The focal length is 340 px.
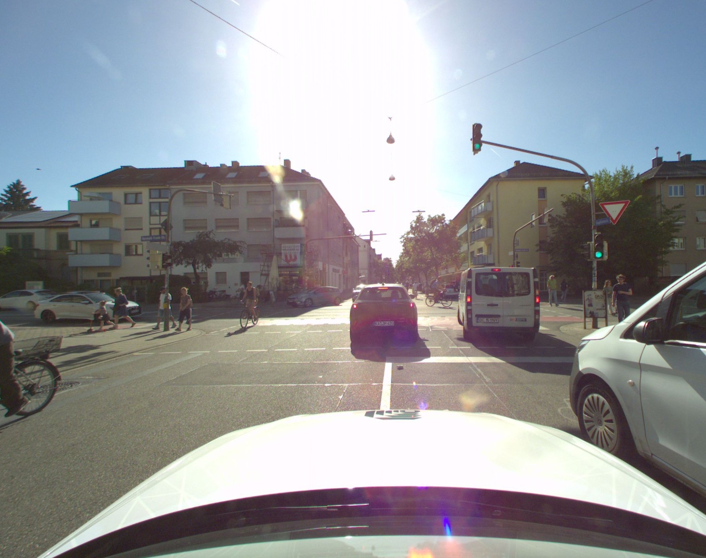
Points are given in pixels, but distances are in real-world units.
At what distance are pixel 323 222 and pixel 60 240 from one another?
91.9 ft

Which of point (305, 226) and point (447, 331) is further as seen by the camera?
point (305, 226)

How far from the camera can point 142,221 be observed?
38706 mm

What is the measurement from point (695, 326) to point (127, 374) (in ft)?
26.0

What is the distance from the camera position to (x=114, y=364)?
7.59 m

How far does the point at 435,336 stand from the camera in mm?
9487

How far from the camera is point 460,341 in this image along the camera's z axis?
858 cm

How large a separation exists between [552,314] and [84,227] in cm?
4563

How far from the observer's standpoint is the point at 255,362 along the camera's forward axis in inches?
279

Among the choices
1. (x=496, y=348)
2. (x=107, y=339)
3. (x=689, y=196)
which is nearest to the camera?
(x=496, y=348)

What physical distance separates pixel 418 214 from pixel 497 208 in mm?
12483

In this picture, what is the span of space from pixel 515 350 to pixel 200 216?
37.2m

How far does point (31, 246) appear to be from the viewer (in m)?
39.5

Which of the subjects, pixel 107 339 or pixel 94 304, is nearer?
pixel 107 339

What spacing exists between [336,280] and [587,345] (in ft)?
144

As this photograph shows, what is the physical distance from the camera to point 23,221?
41998 millimetres

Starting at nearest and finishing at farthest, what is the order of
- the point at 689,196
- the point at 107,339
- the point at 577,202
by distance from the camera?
the point at 107,339
the point at 577,202
the point at 689,196

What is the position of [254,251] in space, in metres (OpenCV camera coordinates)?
(-10.22, -2.88, 37.25)

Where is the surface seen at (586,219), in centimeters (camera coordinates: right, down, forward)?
(1948, -487, 2623)

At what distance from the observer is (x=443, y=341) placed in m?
8.54

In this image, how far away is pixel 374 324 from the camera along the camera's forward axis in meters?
8.37

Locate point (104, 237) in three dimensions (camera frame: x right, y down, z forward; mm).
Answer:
(-25073, -4177, 37512)

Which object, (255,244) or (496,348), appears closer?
(496,348)
